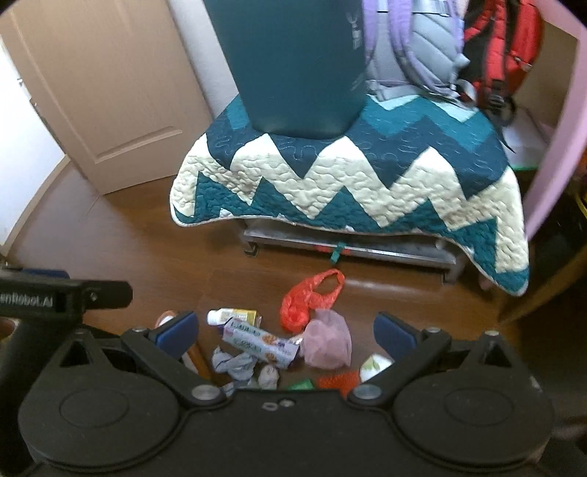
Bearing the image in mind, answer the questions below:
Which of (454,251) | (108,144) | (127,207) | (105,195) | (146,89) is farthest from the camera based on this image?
(105,195)

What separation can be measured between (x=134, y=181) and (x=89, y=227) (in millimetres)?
330

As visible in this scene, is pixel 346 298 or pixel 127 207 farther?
pixel 127 207

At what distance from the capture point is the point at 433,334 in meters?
0.08

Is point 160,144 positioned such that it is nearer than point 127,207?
Yes

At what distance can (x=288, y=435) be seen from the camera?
0.04m

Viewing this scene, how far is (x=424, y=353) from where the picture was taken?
0.07 m

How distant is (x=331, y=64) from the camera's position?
0.32m

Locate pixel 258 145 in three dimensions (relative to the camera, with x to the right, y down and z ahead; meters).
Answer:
(-0.050, -0.180, 0.449)

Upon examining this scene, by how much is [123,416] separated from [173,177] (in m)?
1.23

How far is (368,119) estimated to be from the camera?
44.1 cm

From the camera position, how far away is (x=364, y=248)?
61.1 cm

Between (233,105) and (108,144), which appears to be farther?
(108,144)

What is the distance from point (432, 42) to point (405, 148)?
0.983 feet

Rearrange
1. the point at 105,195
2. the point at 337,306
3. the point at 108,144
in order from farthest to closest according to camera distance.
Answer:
the point at 105,195 → the point at 108,144 → the point at 337,306

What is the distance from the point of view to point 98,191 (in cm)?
125.6

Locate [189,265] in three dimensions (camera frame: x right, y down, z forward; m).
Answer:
(-0.310, 0.048, 0.829)

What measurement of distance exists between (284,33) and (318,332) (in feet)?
1.73

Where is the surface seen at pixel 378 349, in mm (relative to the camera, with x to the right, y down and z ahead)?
(209, 229, 583)

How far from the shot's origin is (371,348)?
1.931 ft

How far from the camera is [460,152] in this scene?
1.178ft

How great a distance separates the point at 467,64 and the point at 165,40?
84.7 cm

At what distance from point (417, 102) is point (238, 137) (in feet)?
1.21
